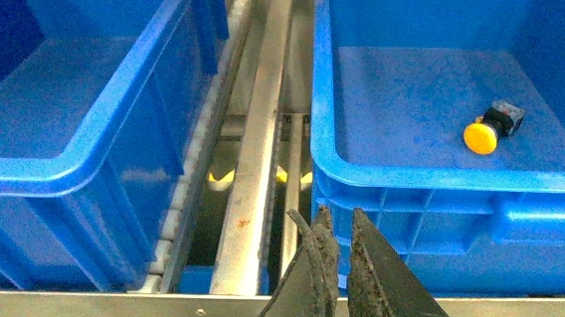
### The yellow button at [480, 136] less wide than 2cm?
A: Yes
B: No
B: No

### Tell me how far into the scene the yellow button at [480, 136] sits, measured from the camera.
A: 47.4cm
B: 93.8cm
A: 47.4cm

